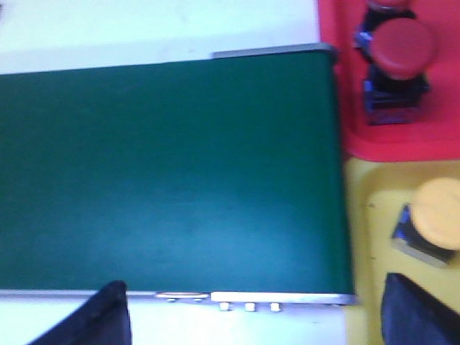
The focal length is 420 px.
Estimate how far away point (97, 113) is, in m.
0.273
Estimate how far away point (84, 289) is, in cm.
24.2
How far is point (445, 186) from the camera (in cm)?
22.3
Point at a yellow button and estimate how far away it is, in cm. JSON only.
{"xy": [448, 209], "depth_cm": 21.9}
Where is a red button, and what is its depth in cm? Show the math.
Location: (403, 46)
Endpoints: (377, 27), (426, 66)
Apparent size = √((426 − 377)² + (66 − 27)²) = 63 px
True size ≈ 3.8 cm
Distance from the camera = focal length × true size ÷ apparent size = 420 × 3.8 ÷ 63 = 25.3 cm
